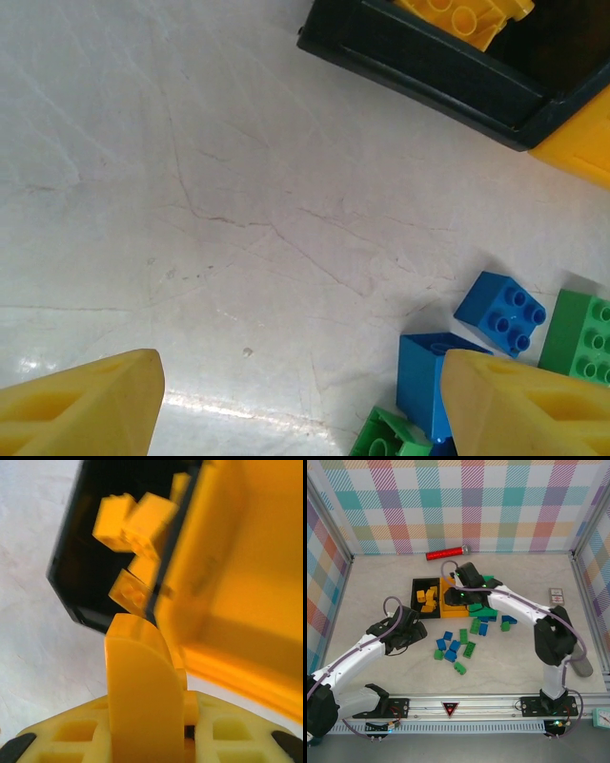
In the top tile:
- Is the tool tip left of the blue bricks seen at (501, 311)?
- Yes
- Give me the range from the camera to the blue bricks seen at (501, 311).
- 18.9 centimeters
